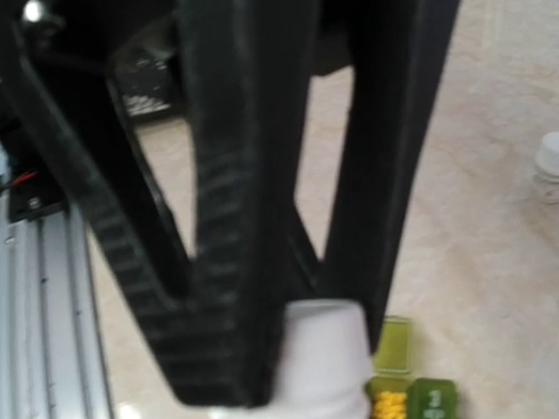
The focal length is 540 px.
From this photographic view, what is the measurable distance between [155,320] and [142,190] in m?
0.02

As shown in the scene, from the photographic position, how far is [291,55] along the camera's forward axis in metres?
0.06

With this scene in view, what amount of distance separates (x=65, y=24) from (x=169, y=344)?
0.05m

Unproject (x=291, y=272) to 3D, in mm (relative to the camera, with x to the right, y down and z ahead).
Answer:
(2, 12, 102)

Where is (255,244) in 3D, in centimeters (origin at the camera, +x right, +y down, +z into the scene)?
(-0.3, 0.4, 6.4)

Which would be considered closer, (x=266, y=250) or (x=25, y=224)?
(x=266, y=250)

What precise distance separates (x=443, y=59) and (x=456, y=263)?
35.8 centimetres

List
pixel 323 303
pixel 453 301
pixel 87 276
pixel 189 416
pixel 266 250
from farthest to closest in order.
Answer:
1. pixel 87 276
2. pixel 453 301
3. pixel 189 416
4. pixel 323 303
5. pixel 266 250

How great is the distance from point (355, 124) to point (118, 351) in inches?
14.57

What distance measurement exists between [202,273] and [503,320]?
14.69 inches

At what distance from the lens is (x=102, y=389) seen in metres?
0.39

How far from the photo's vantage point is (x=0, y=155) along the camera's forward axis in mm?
629

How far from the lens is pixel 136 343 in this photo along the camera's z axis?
41.6 cm

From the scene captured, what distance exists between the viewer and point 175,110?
615 mm

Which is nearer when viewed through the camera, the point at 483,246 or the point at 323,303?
the point at 323,303

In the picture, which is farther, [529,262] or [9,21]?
[529,262]

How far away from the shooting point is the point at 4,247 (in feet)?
1.68

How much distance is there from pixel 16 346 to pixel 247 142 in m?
0.44

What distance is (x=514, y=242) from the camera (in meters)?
0.43

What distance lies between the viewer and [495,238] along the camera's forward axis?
0.44m

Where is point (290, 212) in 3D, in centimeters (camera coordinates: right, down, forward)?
(0.1, 0.0, 6.7)

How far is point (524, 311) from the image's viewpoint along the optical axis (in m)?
0.39

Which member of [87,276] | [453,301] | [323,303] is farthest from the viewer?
[87,276]
